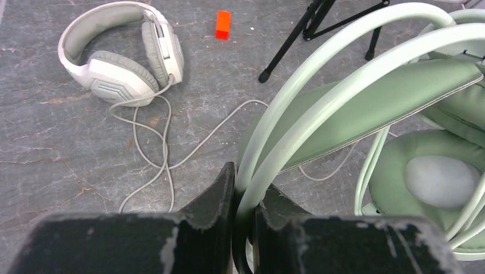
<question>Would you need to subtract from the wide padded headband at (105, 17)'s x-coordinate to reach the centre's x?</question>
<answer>No</answer>
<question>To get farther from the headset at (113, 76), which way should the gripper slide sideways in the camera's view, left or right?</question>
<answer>Right</answer>
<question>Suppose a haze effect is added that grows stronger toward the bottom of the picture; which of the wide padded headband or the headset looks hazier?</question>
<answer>The headset</answer>
